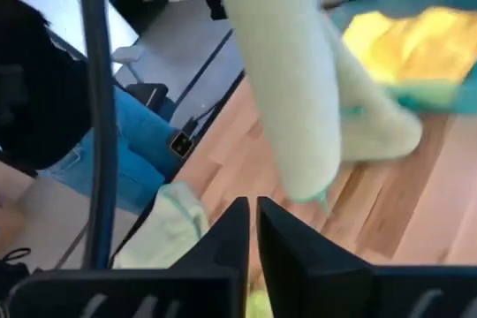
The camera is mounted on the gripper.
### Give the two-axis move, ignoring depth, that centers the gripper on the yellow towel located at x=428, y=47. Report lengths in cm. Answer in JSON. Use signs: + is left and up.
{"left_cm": -26.7, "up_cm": 6.4}

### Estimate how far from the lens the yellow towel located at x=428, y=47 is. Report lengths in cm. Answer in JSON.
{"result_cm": 38.8}

